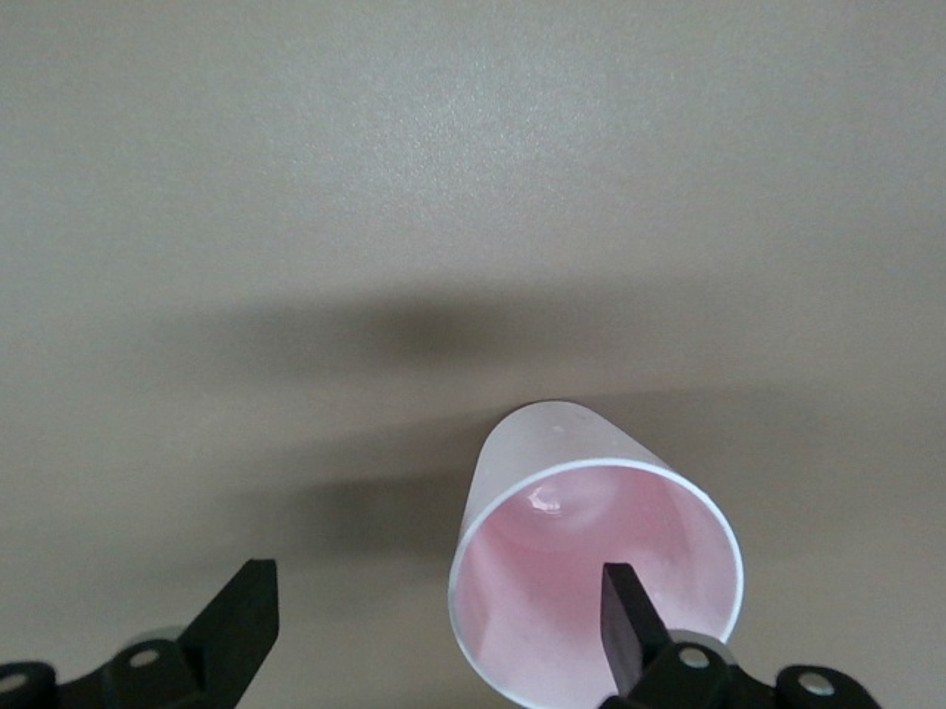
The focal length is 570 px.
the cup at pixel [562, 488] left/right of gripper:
right
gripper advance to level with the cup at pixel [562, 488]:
6cm
